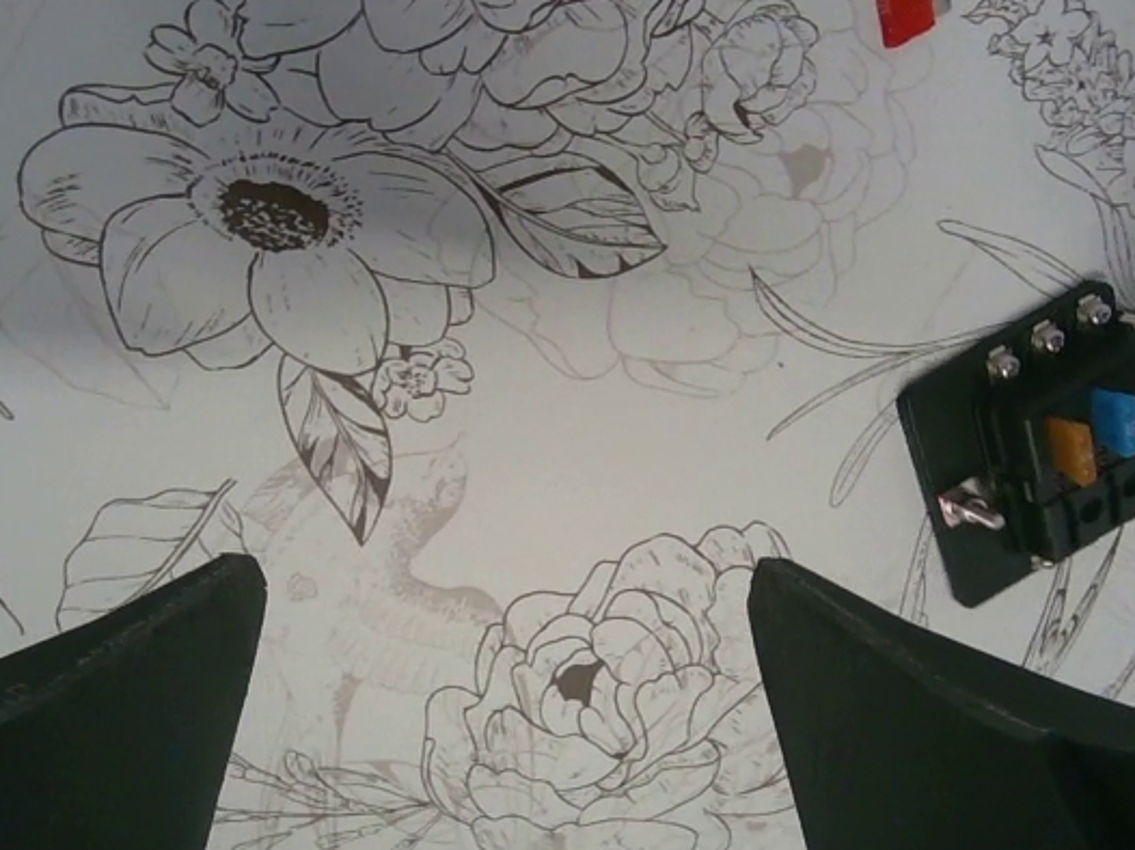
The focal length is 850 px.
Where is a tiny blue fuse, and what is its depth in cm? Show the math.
Pixel: (1112, 408)
Edges: (1117, 393), (1117, 454)
Apparent size = 454 − 393 = 61 px
Actual size ≈ 1.7 cm
Depth = focal length × actual size / apparent size = 850 × 1.7 / 61 = 23.7 cm
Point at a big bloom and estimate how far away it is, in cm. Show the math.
Pixel: (240, 240)
Edges: (20, 190), (467, 287)
Apparent size = √((467 − 20)² + (287 − 190)²) = 457 px
Actual size ≈ 9.6 cm
Depth = focal length × actual size / apparent size = 850 × 9.6 / 457 = 17.9 cm
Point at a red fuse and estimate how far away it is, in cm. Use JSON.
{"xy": [911, 5], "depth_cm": 20.1}
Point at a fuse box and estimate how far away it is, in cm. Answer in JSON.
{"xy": [1036, 434], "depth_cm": 24.0}
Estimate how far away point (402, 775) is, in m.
0.25
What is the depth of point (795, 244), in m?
0.22
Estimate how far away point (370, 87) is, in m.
0.18
